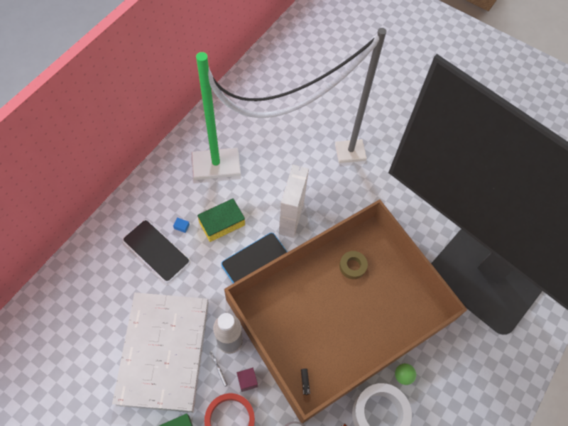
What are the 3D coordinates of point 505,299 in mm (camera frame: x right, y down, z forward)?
(485, 190, 1247)

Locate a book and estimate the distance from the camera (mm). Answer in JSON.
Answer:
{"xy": [162, 353], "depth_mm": 1149}

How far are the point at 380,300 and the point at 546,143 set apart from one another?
51.0 cm

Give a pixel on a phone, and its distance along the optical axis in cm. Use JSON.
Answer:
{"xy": [156, 250], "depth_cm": 127.0}

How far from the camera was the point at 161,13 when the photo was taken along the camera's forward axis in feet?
3.839

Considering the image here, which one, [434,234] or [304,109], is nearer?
[434,234]

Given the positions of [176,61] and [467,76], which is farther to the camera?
[176,61]

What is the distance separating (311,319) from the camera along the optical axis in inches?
48.00

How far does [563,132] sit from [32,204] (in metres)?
1.278

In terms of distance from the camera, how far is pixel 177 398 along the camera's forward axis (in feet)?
3.647

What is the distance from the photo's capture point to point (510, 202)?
103.0 cm

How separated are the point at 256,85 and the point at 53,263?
2.190 ft

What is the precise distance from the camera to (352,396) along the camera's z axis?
115.4 cm

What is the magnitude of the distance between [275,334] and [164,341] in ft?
0.750

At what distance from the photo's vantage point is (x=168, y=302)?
3.926 feet

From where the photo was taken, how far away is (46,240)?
126.0 cm

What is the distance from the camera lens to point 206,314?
1.217m

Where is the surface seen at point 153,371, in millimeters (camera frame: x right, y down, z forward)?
(-260, 315, 1133)

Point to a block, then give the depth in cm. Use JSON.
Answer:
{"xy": [247, 379], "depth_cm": 112.8}

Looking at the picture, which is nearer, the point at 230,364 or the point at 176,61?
the point at 230,364
